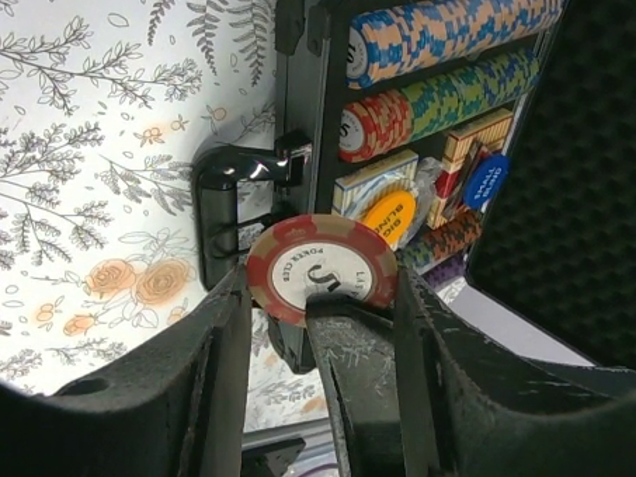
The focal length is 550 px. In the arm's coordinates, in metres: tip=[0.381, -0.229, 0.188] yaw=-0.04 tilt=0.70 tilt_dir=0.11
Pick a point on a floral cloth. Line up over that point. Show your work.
Floral cloth: pixel (75, 20)
Spot straight below the gripper: (323, 283)
Error right in the image ≈ 0.004 m
Error up in the image ≈ 0.011 m
Image right, in the arm's axes = (cos(yaw), sin(yaw)) = (cos(-0.04), sin(-0.04)) = (0.999, -0.040)
Image up, in the arm's axes = (-sin(yaw), cos(yaw)) = (0.040, 0.999)
Move = error right × image right + error up × image up = 0.004 × (0.999, -0.040) + 0.011 × (0.040, 0.999) = (0.004, 0.011) m
New position = tip + move = (0.381, -0.229) + (0.004, 0.011) = (0.385, -0.218) m
Length of the move = √(0.004² + 0.011²) = 0.012 m
Already lined up (within 0.02 m)? 0.012 < 0.02, so yes
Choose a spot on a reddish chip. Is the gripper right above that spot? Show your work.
Reddish chip: pixel (312, 254)
Spot straight below the gripper: (323, 283)
Error right in the image ≈ -0.003 m
Error up in the image ≈ 0.013 m
Image right, in the arm's axes = (cos(yaw), sin(yaw)) = (cos(-0.04), sin(-0.04)) = (0.999, -0.040)
Image up, in the arm's axes = (-sin(yaw), cos(yaw)) = (0.040, 0.999)
Move = error right × image right + error up × image up = -0.003 × (0.999, -0.040) + 0.013 × (0.040, 0.999) = (-0.002, 0.013) m
New position = tip + move = (0.381, -0.229) + (-0.002, 0.013) = (0.379, -0.216) m
Length of the move = √((-0.002)² + 0.013²) = 0.013 m
Lined up (within 0.02 m)? 0.013 < 0.02, so yes
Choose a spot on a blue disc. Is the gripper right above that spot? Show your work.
Blue disc: pixel (489, 174)
Spot straight below the gripper: (323, 283)
Error right in the image ≈ 0.246 m
Error up in the image ≈ -0.159 m, after correcting for the viewing angle (in raw pixels, the point is above the landing spot)
Image right, in the arm's axes = (cos(yaw), sin(yaw)) = (cos(-0.04), sin(-0.04)) = (0.999, -0.040)
Image up, in the arm's axes = (-sin(yaw), cos(yaw)) = (0.040, 0.999)
Move = error right × image right + error up × image up = 0.246 × (0.999, -0.040) + (-0.159) × (0.040, 0.999) = (0.239, -0.169) m
New position = tip + move = (0.381, -0.229) + (0.239, -0.169) = (0.620, -0.398) m
Length of the move = √(0.239² + (-0.169)²) = 0.293 m
Lined up (within 0.02 m)? 0.293 ≥ 0.02, so no
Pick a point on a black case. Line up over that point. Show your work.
Black case: pixel (626, 237)
Spot straight below the gripper: (323, 283)
Error right in the image ≈ 0.316 m
Error up in the image ≈ -0.204 m, after correcting for the viewing angle (in raw pixels, the point is above the landing spot)
Image right, in the arm's axes = (cos(yaw), sin(yaw)) = (cos(-0.04), sin(-0.04)) = (0.999, -0.040)
Image up, in the arm's axes = (-sin(yaw), cos(yaw)) = (0.040, 0.999)
Move = error right × image right + error up × image up = 0.316 × (0.999, -0.040) + (-0.204) × (0.040, 0.999) = (0.308, -0.216) m
New position = tip + move = (0.381, -0.229) + (0.308, -0.216) = (0.689, -0.445) m
Length of the move = √(0.308² + (-0.216)²) = 0.376 m
Already lined up (within 0.02 m)? 0.376 ≥ 0.02, so no
